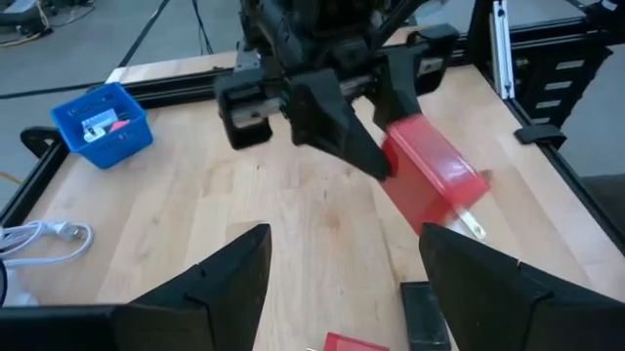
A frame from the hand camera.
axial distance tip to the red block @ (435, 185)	1.9 in
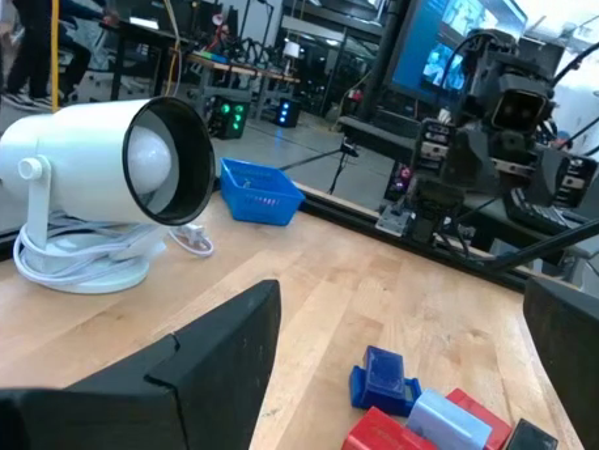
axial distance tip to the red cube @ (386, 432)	5.1 in
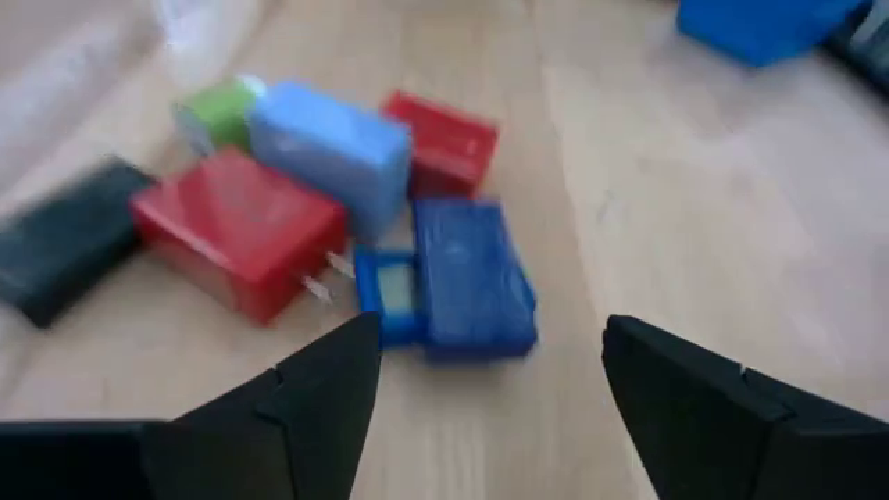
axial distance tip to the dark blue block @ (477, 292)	1.4 in
